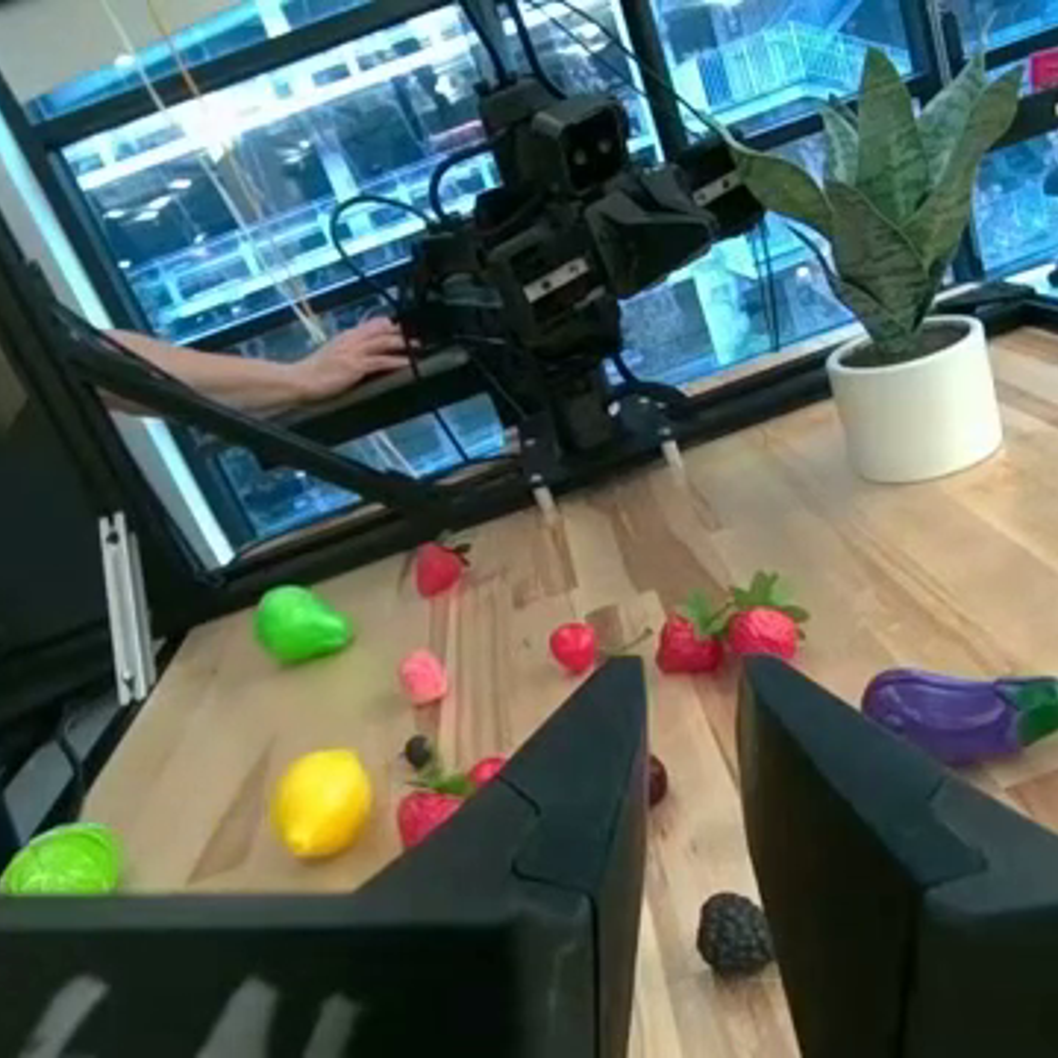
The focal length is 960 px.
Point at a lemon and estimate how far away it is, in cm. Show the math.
Position in the image: (321, 794)
Endpoints: (321, 750), (321, 856)
Size in the image = 856 - 750 = 106 px
Real size ≈ 4.7 cm
Distance = focal length * real size / size in the image = 960 * 4.7 / 106 = 42.6 cm
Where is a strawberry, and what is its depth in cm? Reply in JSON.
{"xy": [439, 559], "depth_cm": 67.3}
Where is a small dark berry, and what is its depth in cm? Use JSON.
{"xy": [733, 927], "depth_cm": 29.9}
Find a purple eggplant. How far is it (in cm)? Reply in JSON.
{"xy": [968, 721], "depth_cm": 33.5}
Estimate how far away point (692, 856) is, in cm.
35.6
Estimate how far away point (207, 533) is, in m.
0.808
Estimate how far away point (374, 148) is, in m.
3.262
